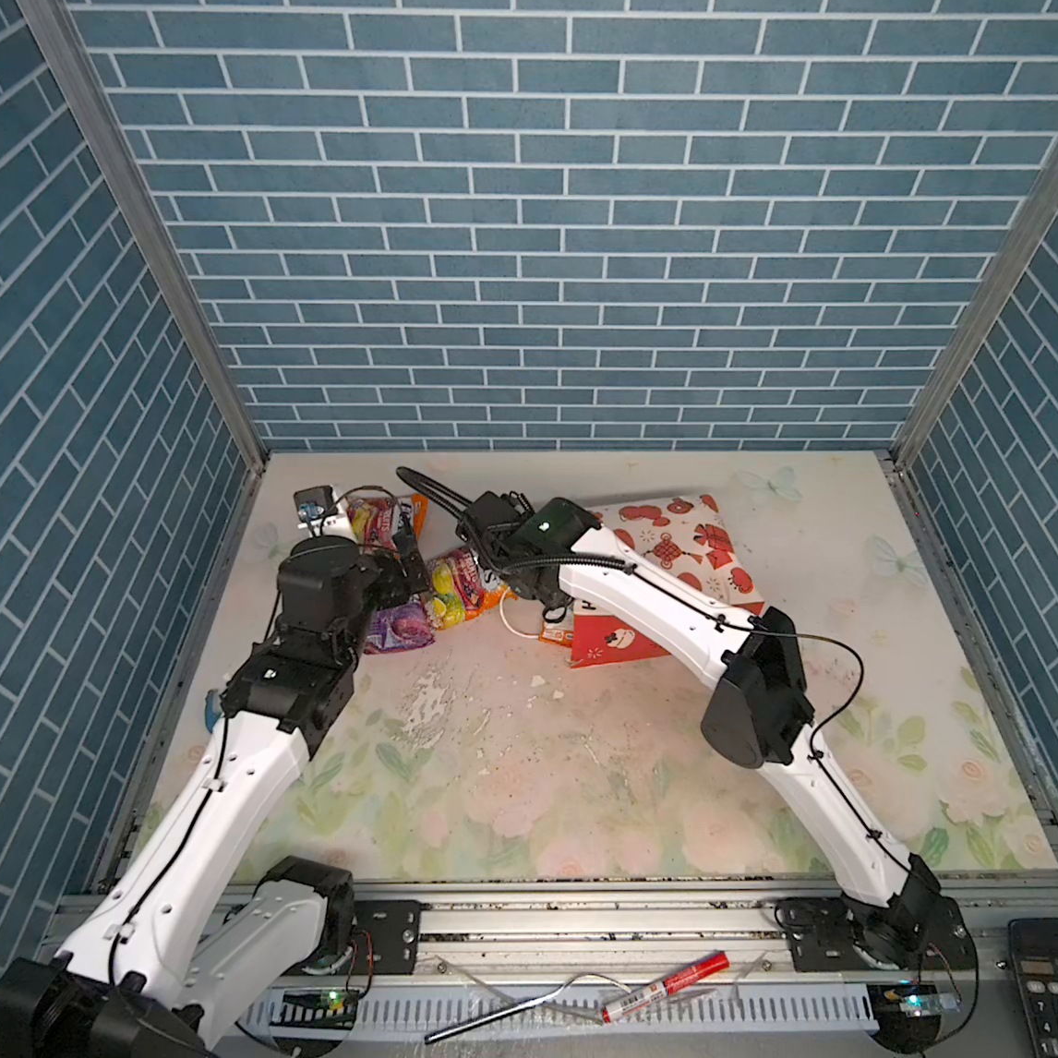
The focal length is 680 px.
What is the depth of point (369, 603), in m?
0.66
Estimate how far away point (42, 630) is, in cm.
75.5
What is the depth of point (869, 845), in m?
0.64
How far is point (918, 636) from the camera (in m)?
1.02
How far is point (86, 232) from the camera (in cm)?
83.5
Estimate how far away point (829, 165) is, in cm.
89.6
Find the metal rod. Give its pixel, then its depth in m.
(543, 1000), 0.706 m
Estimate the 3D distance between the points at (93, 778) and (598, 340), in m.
0.92
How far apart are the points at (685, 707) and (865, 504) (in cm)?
53.2
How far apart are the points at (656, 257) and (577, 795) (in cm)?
75.1
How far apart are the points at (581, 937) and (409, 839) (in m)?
0.23
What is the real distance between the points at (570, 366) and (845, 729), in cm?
68.8
